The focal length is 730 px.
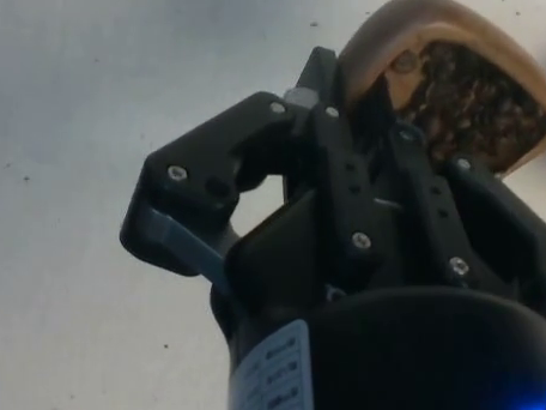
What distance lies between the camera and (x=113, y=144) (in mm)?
412

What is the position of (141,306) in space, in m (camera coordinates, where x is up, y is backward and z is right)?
(-0.070, -0.499, -0.090)

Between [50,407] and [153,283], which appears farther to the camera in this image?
[50,407]

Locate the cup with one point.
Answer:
(446,71)

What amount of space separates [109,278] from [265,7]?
21.1cm

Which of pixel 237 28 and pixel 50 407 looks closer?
pixel 237 28

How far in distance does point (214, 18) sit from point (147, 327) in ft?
0.78

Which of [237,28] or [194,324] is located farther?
[194,324]

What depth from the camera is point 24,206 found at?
16.99 inches

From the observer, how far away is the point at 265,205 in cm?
45.7

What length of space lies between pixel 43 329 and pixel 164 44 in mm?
231

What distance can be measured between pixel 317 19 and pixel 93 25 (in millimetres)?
115

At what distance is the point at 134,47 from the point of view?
376 millimetres

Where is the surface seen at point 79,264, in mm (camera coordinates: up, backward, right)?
(-38, -467, -125)

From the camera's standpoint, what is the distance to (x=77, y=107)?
0.39 m

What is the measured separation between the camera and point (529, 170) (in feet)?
1.53

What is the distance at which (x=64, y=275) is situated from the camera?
47.1 centimetres

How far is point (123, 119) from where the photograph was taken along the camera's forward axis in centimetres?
40.3
